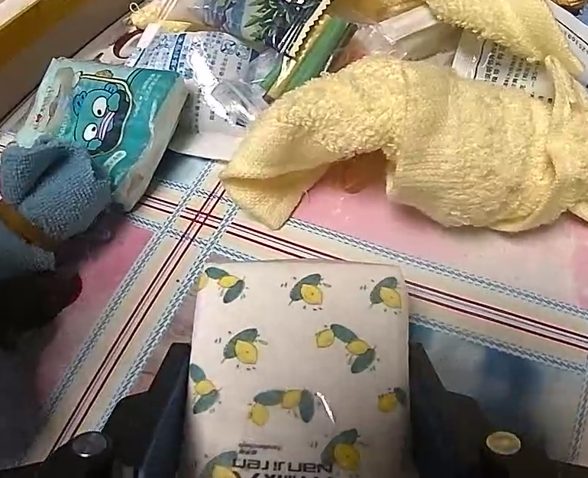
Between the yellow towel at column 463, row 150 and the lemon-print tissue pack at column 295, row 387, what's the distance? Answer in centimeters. 7.7 cm
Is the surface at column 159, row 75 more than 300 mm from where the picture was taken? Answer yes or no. no
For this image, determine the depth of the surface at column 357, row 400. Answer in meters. 0.099 m
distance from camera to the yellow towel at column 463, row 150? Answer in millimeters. 122 mm
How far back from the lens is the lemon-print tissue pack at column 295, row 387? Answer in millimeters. 102 mm
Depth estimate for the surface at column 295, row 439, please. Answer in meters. 0.095 m
